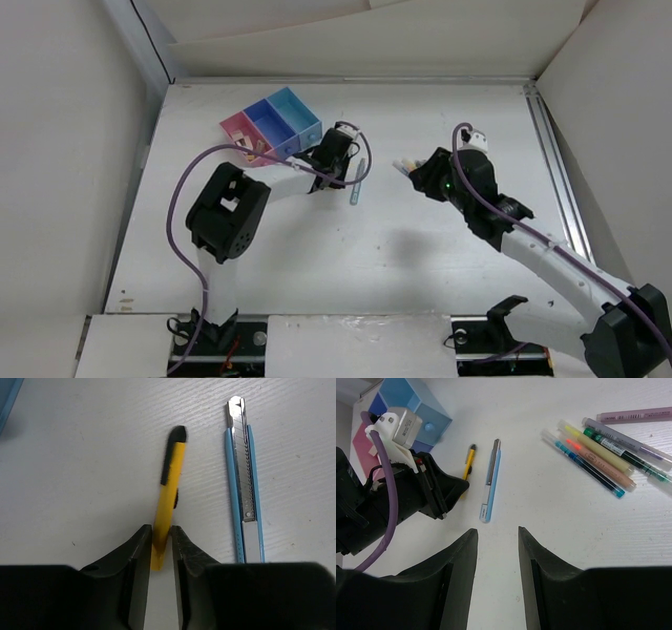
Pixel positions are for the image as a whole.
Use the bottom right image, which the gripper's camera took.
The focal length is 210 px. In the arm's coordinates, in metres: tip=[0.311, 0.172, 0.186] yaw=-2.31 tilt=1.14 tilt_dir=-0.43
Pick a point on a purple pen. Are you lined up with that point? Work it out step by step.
Purple pen: at (635, 415)
Spot straight below the gripper: (566, 536)
Error right in the image ≈ 0.096 m
Error up in the image ≈ 0.140 m
Image right, in the arm's axes = (cos(yaw), sin(yaw)) = (cos(-2.31), sin(-2.31)) = (-0.674, -0.739)
Image up, in the arm's axes = (-sin(yaw), cos(yaw)) = (0.739, -0.674)
Move = error right · image right + error up · image up = 0.096 · (-0.674, -0.739) + 0.140 · (0.739, -0.674) = (0.039, -0.165) m
Target = tip + move = (0.311, 0.172) + (0.039, -0.165) = (0.350, 0.007) m
Distance to move = √(0.039² + (-0.165)²) = 0.170 m
Lined up (within 0.02 m)? 0.170 ≥ 0.02, so no
